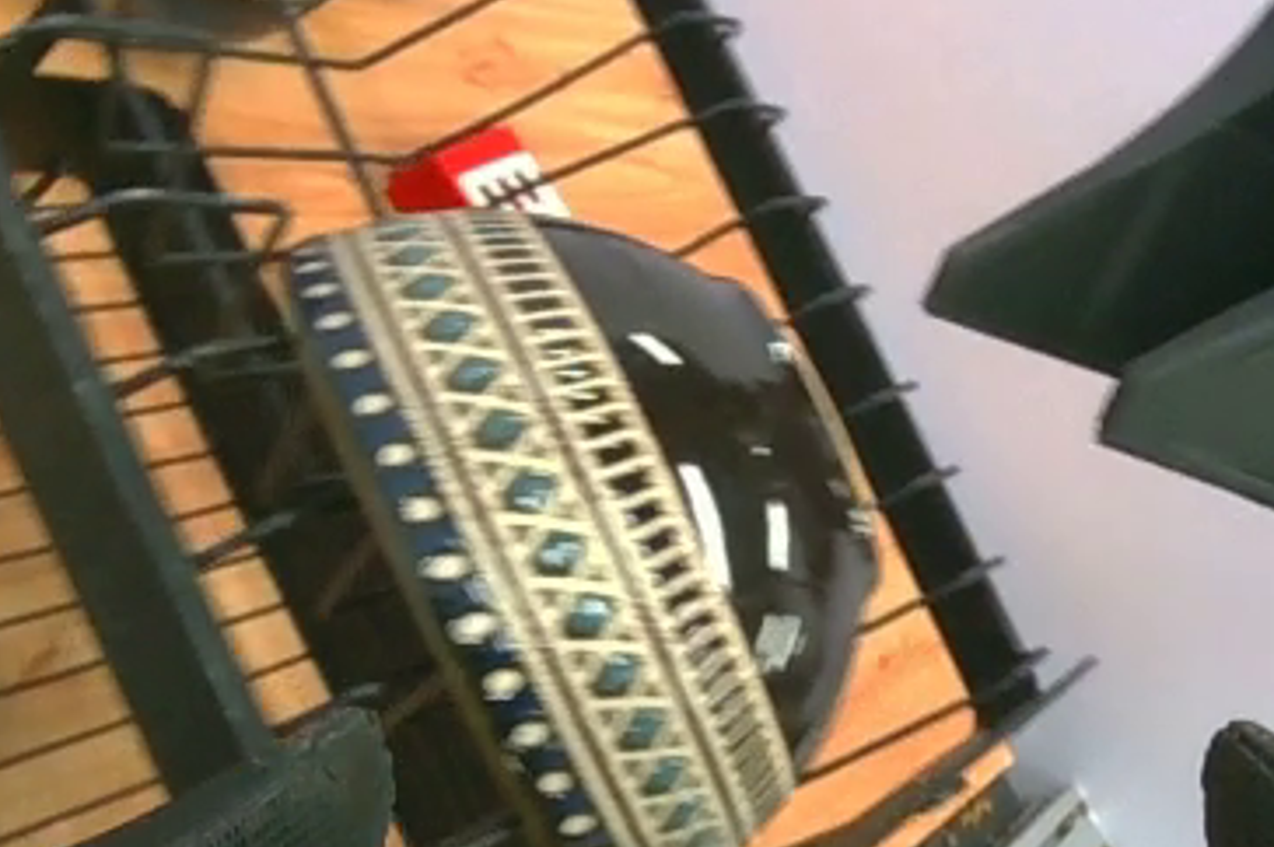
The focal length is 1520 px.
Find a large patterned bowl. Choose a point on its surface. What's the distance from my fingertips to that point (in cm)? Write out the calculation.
Where the fingertips would meet: pixel (786, 746), depth ≈ 14.9 cm
Large patterned bowl: pixel (575, 411), depth ≈ 18.2 cm
Forward = object depth - fingertip depth = 18.2 - 14.9 = 3.3 cm
Right of the fingertips ≈ -2.5 cm
Down from the fingertips ≈ -3.6 cm
Distance = sqrt(forward^2 + right^2 + down^2) = sqrt(3.3^2 + (-2.5)^2 + (-3.6)^2) = 5.5 cm
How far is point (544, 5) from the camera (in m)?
0.793
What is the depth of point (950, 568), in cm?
34.5
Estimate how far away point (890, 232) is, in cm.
88.6
